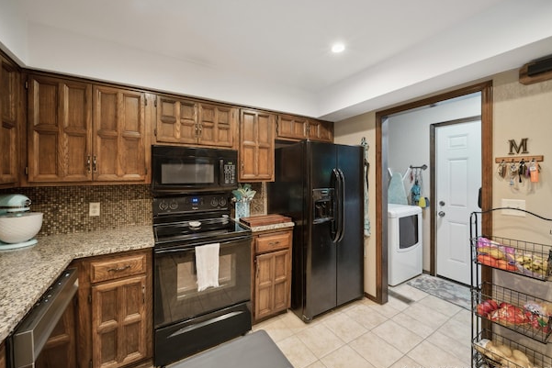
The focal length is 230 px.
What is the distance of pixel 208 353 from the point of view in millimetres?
1912

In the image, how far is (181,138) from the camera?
2.17m

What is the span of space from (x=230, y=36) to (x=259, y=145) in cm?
108

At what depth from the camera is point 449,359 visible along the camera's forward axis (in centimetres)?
185

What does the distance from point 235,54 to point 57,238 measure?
2151 millimetres

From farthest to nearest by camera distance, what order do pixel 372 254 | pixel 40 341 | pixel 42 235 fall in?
pixel 372 254 → pixel 42 235 → pixel 40 341

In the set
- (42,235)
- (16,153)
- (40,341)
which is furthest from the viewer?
(42,235)

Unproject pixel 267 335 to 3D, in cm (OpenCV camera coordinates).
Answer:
(-8, 144, 214)

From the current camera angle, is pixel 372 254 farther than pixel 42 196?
Yes

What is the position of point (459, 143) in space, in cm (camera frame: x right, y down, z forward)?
(249, -55, 311)

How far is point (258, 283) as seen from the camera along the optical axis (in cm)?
226

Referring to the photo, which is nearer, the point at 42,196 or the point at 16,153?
the point at 16,153

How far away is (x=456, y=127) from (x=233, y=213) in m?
3.21

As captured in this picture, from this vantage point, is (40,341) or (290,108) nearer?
(40,341)

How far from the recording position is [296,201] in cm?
245

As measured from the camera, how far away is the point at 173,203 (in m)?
2.31

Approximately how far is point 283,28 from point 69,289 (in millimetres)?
2235

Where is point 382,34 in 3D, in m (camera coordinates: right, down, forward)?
(0.83, -1.16, 1.79)

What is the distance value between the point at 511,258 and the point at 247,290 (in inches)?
79.7

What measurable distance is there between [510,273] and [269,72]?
8.74 ft

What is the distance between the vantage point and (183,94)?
7.09ft

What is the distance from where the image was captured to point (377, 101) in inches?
93.4

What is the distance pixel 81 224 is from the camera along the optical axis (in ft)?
6.65
